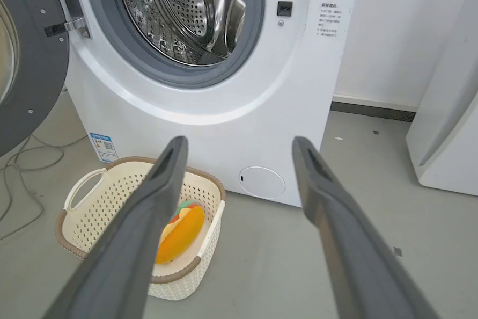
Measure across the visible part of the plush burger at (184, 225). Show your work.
Actual size ≈ 13.8 cm
Edge pixels: (160, 263), (198, 205)
Size in pixels = √((198 − 160)² + (263 − 205)²) = 69 px
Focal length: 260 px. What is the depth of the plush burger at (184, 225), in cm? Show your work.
Distance = focal length × actual size ÷ size in pixels = 260 × 13.8 ÷ 69 = 52.0 cm
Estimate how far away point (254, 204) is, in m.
0.696
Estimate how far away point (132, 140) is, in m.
0.687
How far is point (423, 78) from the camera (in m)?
0.853
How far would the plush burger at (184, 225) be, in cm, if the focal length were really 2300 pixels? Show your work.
Distance = focal length × actual size ÷ size in pixels = 2300 × 13.8 ÷ 69 = 460.0 cm
